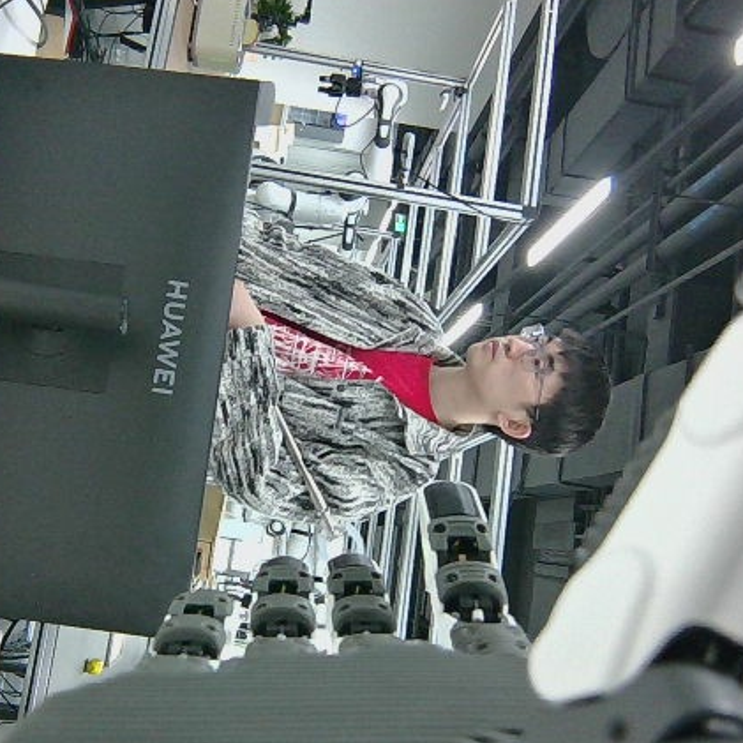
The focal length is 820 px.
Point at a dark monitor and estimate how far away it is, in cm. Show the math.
Pixel: (29, 472)
Endpoints: (8, 617), (85, 64)
Span in pixels = sqrt((85 - 8)^2 + (617 - 64)^2) = 558 px
Physical span: about 52.3 cm
Depth = focal length * physical span / span in pixels = 820 * 52.3 / 558 = 76.9 cm
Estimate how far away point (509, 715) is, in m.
0.096
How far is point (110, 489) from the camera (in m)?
0.725
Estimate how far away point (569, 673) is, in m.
0.088
